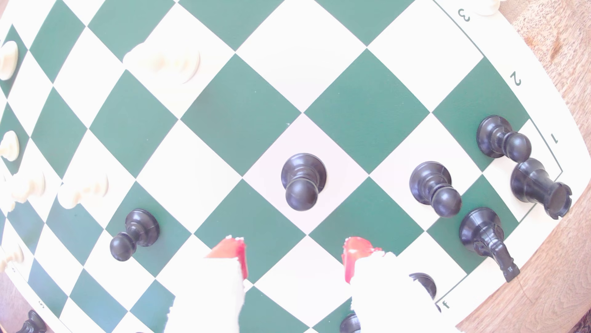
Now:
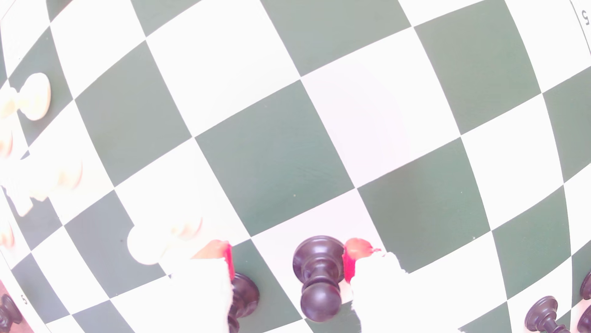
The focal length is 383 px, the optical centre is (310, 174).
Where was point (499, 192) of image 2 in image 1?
[289, 81]
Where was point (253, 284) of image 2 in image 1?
[147, 215]
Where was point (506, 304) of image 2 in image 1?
[367, 181]
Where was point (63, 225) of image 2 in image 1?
[45, 222]
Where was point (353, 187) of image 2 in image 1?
[175, 121]
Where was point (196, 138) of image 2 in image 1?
[88, 130]
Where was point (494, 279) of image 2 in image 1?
[333, 158]
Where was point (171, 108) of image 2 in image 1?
[73, 118]
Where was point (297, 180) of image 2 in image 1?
[143, 131]
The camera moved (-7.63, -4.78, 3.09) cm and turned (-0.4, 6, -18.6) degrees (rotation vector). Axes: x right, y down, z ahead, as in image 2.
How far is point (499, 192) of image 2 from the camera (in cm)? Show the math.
Same point in image 1: (289, 81)
Lens distortion: too large to triangulate
Estimated depth ≈ 11.6 cm
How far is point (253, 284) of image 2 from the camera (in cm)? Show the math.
Same point in image 1: (147, 215)
Lens distortion: too large to triangulate
Estimated depth ≈ 12.6 cm
